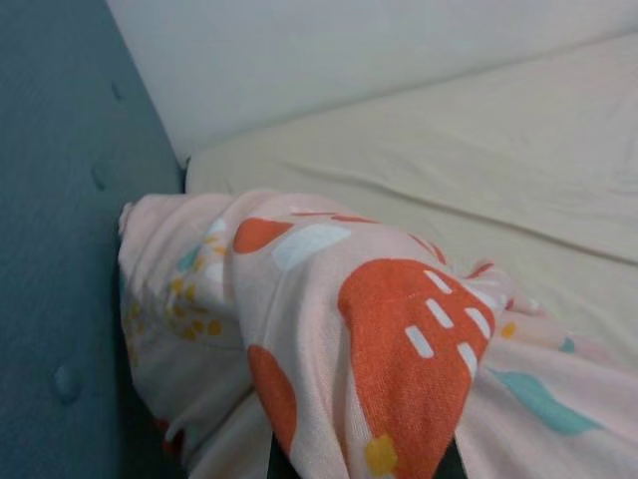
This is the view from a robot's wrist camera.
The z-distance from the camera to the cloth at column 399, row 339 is 7.6 cm.
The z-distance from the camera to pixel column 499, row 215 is 63.2 cm.
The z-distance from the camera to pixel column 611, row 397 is 10.6 cm.
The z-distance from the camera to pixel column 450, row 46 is 90.2 cm.
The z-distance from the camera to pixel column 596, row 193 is 64.3 cm.
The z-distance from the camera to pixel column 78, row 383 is 27.0 cm.
